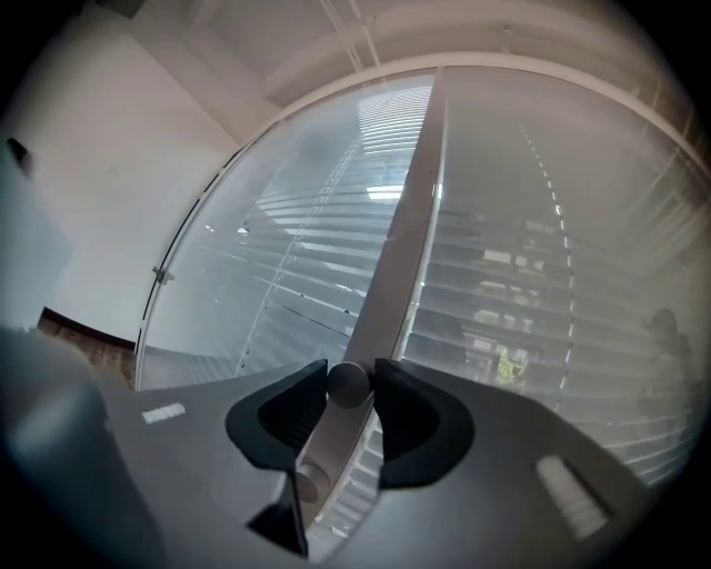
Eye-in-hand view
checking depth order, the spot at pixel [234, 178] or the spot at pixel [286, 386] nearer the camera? spot at pixel [286, 386]
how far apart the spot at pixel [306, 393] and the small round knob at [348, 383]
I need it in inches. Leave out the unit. 1.4
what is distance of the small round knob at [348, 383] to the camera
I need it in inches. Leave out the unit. 4.0
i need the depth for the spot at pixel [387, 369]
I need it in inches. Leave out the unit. 3.3
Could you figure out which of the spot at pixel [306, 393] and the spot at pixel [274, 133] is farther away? spot at pixel [274, 133]
